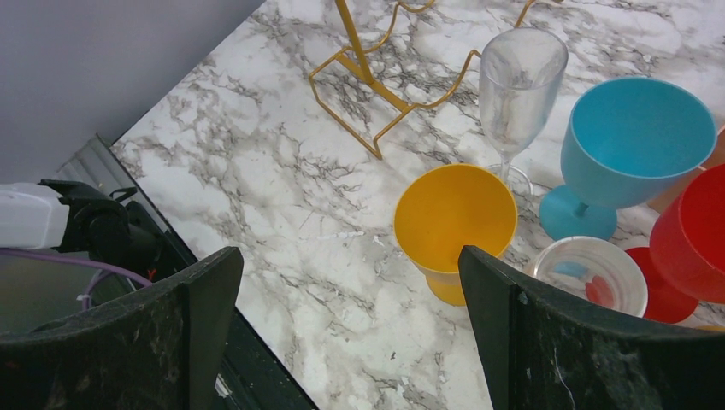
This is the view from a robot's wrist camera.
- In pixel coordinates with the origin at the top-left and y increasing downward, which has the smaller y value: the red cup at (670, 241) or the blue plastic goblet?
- The blue plastic goblet
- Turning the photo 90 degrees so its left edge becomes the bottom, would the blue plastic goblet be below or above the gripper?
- Above
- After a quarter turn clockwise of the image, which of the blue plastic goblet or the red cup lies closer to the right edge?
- The blue plastic goblet
